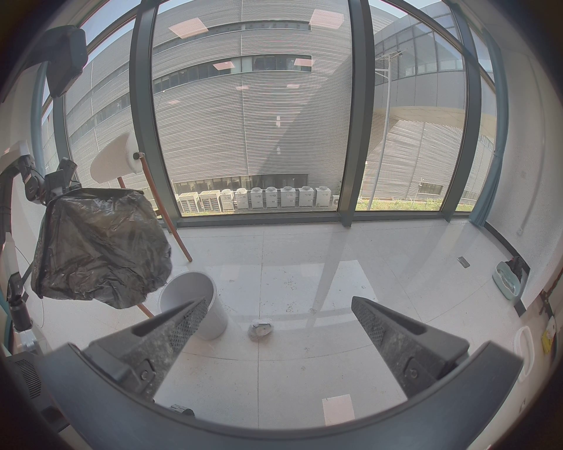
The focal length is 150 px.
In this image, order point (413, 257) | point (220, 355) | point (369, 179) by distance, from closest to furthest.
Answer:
1. point (220, 355)
2. point (413, 257)
3. point (369, 179)

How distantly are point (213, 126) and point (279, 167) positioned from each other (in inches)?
21.54

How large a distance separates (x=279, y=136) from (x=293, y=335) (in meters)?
1.132

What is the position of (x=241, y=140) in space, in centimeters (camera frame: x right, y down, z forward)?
(-26.2, -58.6, 92.9)

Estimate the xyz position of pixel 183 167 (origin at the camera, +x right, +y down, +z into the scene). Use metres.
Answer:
(-0.733, -0.452, 0.983)

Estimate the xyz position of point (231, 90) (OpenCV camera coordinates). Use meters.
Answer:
(-0.311, -0.876, 0.740)

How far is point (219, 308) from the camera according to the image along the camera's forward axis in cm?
50.7

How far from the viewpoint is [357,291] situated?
698 mm

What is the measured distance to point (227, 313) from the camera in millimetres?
627

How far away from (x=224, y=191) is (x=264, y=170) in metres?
0.349

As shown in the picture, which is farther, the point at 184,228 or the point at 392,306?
the point at 184,228

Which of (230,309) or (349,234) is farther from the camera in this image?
(349,234)

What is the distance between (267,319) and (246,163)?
97.2 cm

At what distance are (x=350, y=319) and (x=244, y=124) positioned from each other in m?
1.266

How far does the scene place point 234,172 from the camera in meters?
1.044

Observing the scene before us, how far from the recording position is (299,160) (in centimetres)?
102.8

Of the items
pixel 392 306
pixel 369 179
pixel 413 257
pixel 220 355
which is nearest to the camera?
pixel 220 355

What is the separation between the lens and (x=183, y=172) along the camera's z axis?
1001 mm

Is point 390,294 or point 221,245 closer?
point 390,294

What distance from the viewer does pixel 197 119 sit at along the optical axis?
814 mm

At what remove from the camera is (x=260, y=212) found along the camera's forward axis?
121.8 centimetres

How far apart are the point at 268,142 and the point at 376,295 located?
44.58 inches

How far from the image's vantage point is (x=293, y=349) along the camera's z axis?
0.503 metres
